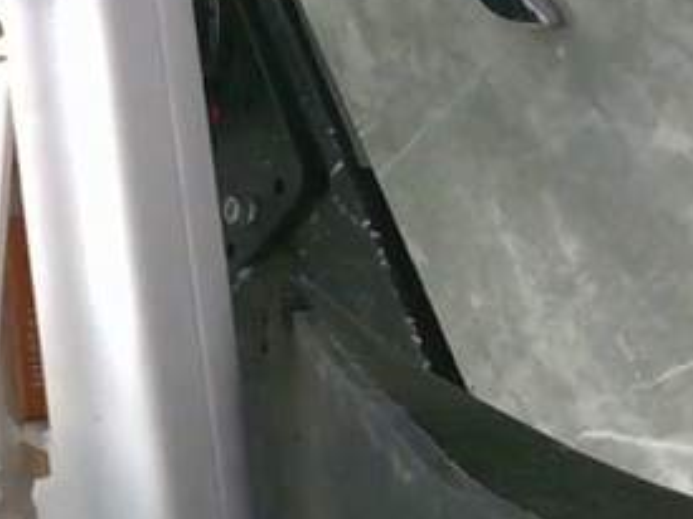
Question: So how far away from us is the spot at column 459, row 102 in this picture?
(1) 9.0 cm
(2) 17.4 cm
(3) 65.4 cm
(4) 33.8 cm
Answer: 4

Question: depth of the spot at column 681, row 56
(1) 50.4 cm
(2) 15.0 cm
(3) 27.5 cm
Answer: 3

Question: Depth check: is the spot at column 671, row 507 in front of the spot at column 580, row 371 from the camera's point of view?
(1) Yes
(2) No
Answer: 1

